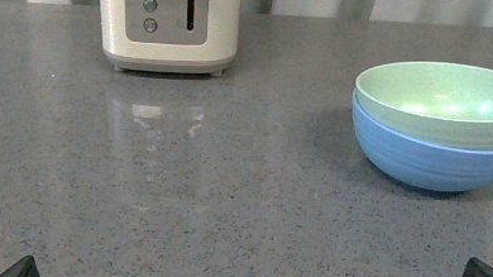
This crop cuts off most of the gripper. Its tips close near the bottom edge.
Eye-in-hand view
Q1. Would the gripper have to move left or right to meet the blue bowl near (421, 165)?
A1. right

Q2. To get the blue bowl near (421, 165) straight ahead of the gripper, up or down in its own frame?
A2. down

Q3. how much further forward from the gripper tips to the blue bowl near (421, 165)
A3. 227 mm

